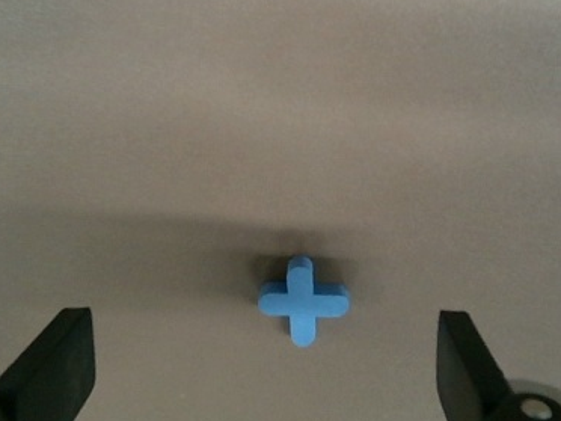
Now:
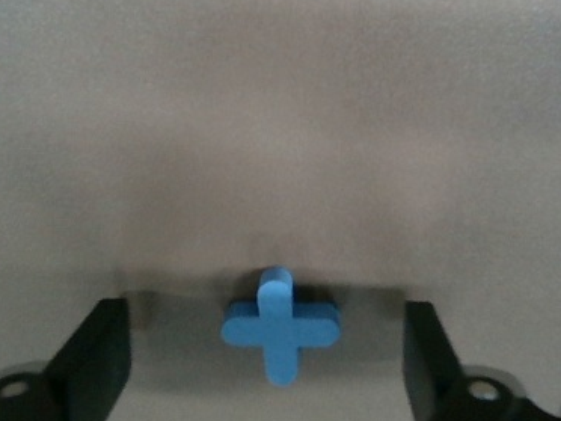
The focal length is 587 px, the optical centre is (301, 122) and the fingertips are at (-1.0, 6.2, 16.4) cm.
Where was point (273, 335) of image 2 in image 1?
[297, 308]
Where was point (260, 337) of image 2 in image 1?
[286, 309]
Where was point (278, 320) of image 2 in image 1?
[301, 296]
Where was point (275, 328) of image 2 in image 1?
[298, 302]
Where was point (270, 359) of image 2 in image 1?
[294, 326]
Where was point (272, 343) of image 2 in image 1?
[295, 313]
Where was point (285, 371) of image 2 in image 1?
[306, 335]
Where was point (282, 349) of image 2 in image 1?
[304, 318]
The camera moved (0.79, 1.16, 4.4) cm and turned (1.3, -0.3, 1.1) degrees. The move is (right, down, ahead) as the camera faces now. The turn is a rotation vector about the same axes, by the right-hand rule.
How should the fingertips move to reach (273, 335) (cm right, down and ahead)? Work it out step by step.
Same point in image 1: (297, 308)
Lens distortion: small
Without the rotation = (297, 308) rotated by (-1.3, 0.3, -1.1) degrees = (304, 323)
Disparity in x = 304 - 273 = 31 px
Pixels from centre = 304 - 301 = 3 px
Depth = (focal length × move right - pixels from centre × move ahead) / disparity = (587 × 0.79 - 3 × 4.4) / 31 = (463.73 - 13.2) / 31 = 450.53 / 31 = 14.5 cm
Right of the camera = (x - centre x) × depth / focal length = (273 - 301) × 14.5 / 587 = -0.7 cm
Down from the camera = (y - centre y) × depth / focal length = (335 - 122) × 14.5 / 587 = 5.3 cm
From the fingertips = (right, down, depth) - fingertips = (-0.7, 5.3, 14.5) - (-1.0, 6.2, 16.4) = (0.3, -0.9, -1.9) cm
If I closed now, would that point be between the fingertips? maybe
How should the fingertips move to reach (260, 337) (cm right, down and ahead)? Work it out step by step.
Same point in image 1: (286, 309)
Lens distortion: small
Without the rotation = (286, 309) rotated by (-1.3, 0.3, -1.1) degrees = (293, 324)
Disparity in x = 293 - 260 = 33 px
Pixels from centre = 293 - 301 = -8 px
Depth = (focal length × move right - pixels from centre × move ahead) / disparity = (587 × 0.79 - (-8) × 4.4) / 33 = (463.73 - (-35.2)) / 33 = 498.93 / 33 = 15.1 cm
Right of the camera = (x - centre x) × depth / focal length = (260 - 301) × 15.1 / 587 = -1.1 cm
Down from the camera = (y - centre y) × depth / focal length = (337 - 122) × 15.1 / 587 = 5.5 cm
From the fingertips = (right, down, depth) - fingertips = (-1.1, 5.5, 15.1) - (-1.0, 6.2, 16.4) = (-0.1, -0.7, -1.3) cm
If I closed now, would that point be between the fingertips? yes
